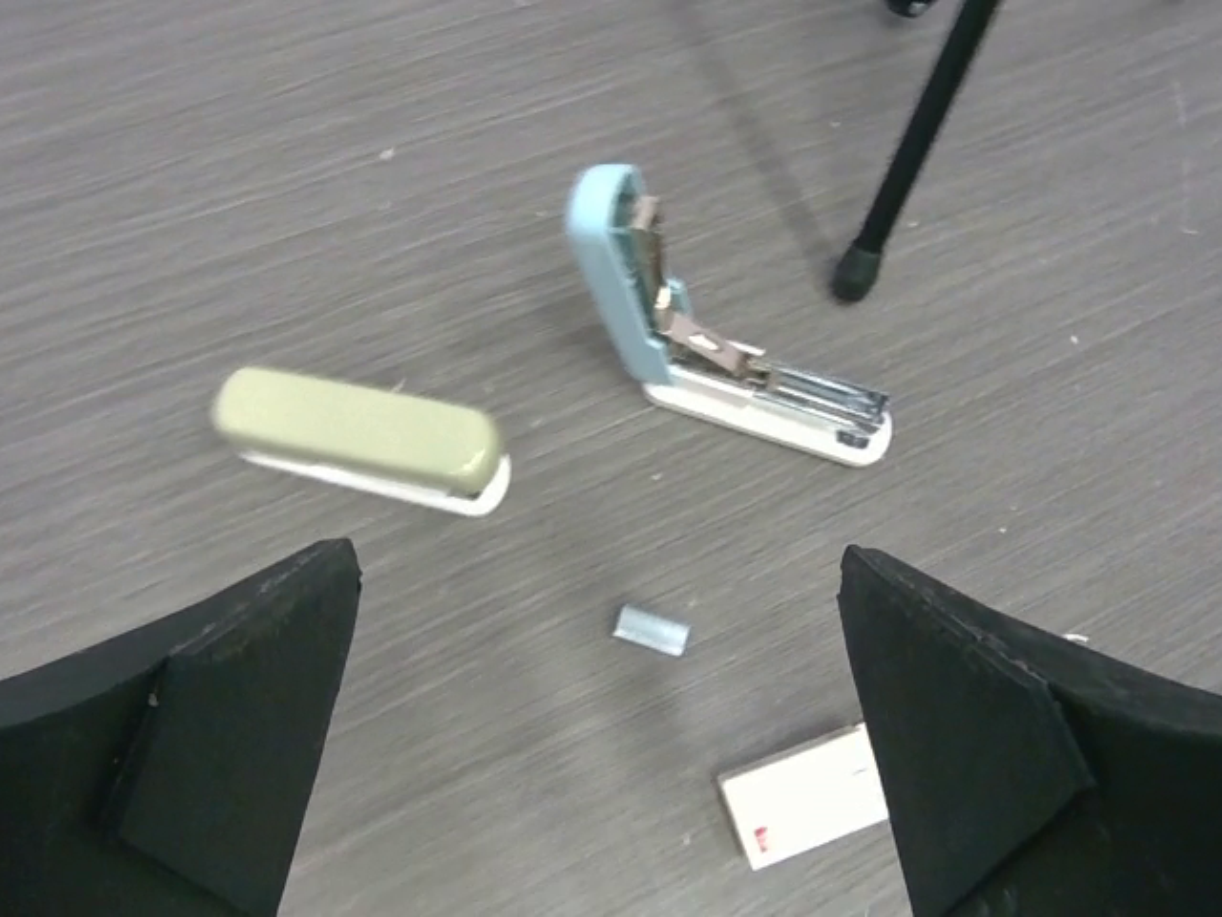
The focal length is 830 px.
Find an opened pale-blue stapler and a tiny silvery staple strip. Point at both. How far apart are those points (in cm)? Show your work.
Opened pale-blue stapler: at (757, 402), depth ~ 33.2 cm
Tiny silvery staple strip: at (652, 629), depth ~ 31.3 cm
Gap across the image ~ 9.8 cm
Depth gap = 33.2 - 31.3 = 1.9 cm
Total distance = sqrt(gap across the image**2 + depth gap**2) = sqrt(9.8**2 + 1.9**2) = 10.0 cm
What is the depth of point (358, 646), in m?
0.306
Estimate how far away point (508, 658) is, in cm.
31.0
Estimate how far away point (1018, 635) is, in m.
0.098
